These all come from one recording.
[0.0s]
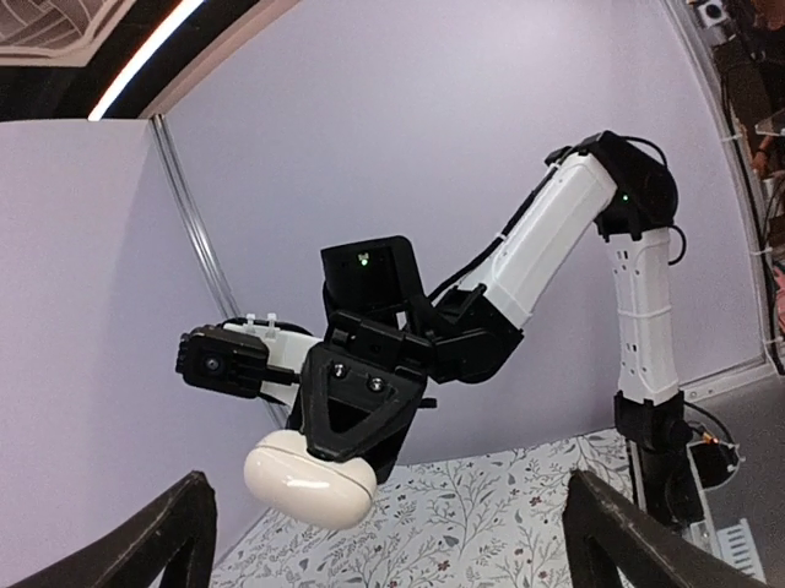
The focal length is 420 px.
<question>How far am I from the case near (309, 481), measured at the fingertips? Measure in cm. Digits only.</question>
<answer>6.1</answer>
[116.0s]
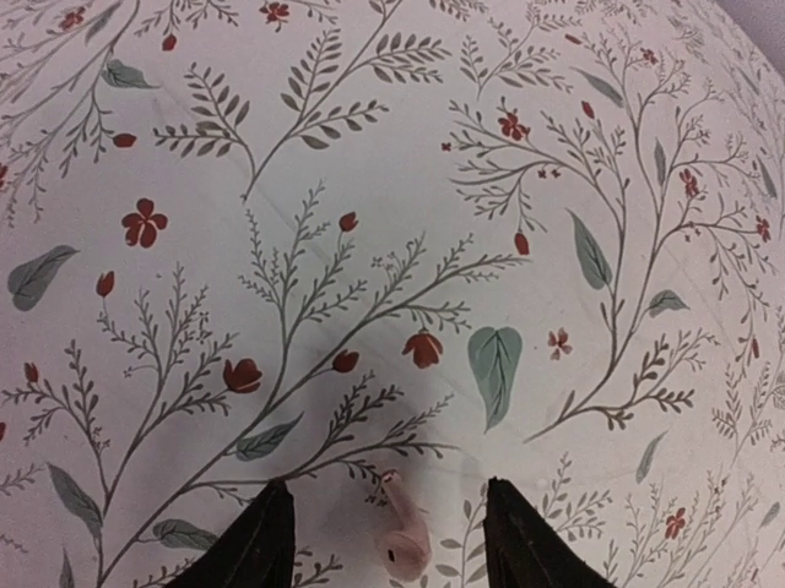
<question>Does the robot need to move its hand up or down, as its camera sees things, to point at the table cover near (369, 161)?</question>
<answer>up</answer>
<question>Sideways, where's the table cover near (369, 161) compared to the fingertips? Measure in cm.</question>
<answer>0.7 to the left</answer>
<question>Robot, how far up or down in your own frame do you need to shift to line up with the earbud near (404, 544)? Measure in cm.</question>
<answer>3.3 down</answer>
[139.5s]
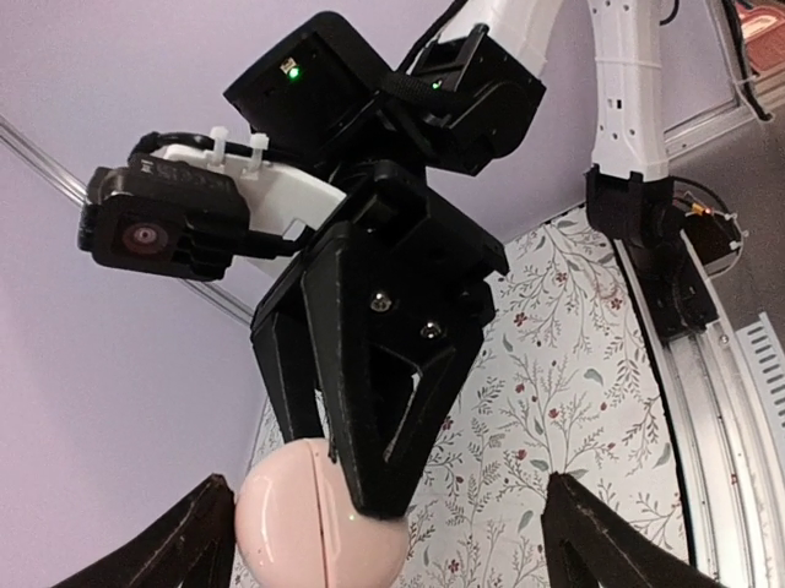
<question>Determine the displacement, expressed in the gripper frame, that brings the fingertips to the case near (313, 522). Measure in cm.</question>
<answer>1.9 to the left / 0.3 down / 0.6 back</answer>
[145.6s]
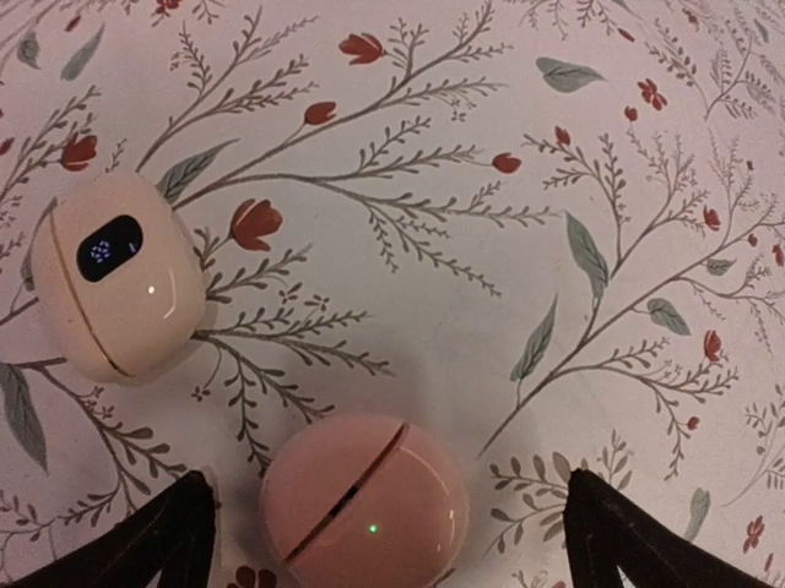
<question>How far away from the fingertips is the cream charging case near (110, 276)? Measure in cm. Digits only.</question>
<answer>8.6</answer>
